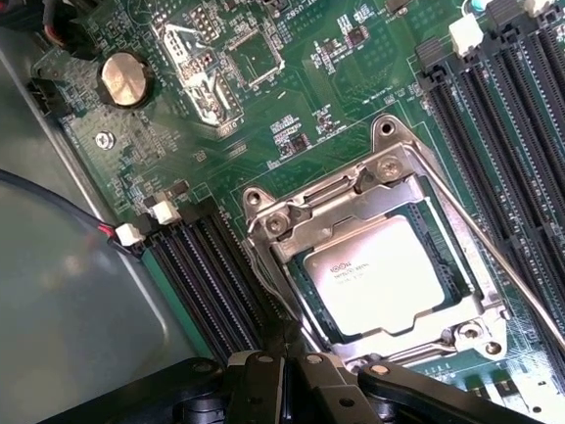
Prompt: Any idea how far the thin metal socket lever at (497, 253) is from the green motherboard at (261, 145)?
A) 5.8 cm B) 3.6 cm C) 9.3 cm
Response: C

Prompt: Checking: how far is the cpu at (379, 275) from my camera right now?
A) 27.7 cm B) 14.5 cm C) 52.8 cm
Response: B

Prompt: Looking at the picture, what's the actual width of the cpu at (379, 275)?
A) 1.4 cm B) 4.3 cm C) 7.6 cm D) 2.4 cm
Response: B

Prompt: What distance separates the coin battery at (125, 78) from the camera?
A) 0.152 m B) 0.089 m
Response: A

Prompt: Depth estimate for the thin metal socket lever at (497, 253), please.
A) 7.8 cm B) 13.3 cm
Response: B

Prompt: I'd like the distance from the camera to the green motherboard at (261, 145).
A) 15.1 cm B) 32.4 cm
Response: A

